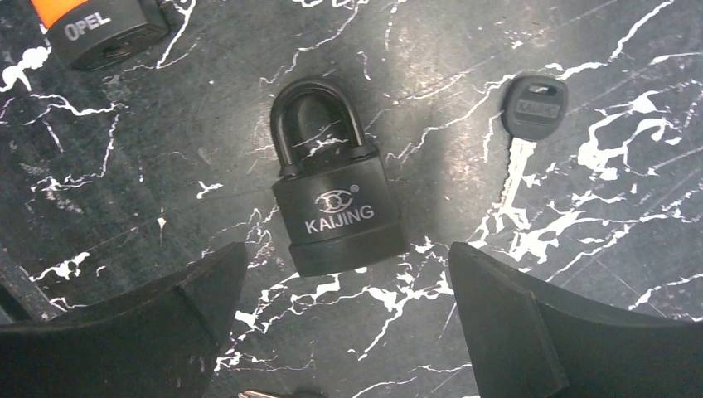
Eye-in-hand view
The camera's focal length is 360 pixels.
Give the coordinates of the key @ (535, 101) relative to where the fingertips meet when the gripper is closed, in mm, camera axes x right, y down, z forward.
[87, -66, 16]
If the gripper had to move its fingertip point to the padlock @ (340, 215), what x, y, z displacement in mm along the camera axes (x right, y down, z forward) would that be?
[-3, -13, 12]
